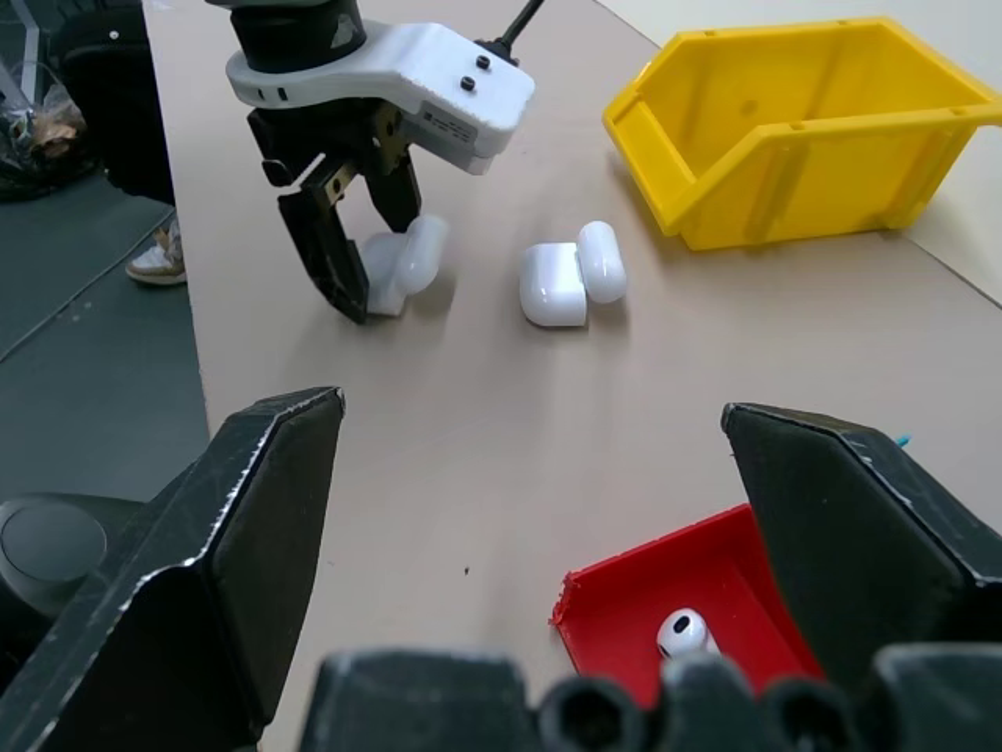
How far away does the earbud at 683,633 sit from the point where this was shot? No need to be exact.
roughly 19 cm
